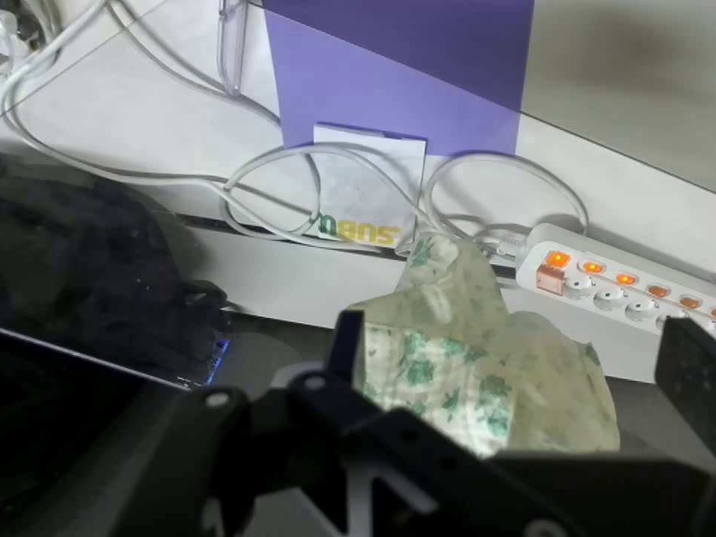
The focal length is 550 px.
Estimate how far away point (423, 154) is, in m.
0.605
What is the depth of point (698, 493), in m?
0.087
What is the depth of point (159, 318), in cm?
75.6
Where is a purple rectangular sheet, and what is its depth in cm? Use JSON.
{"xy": [411, 71], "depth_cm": 55.4}
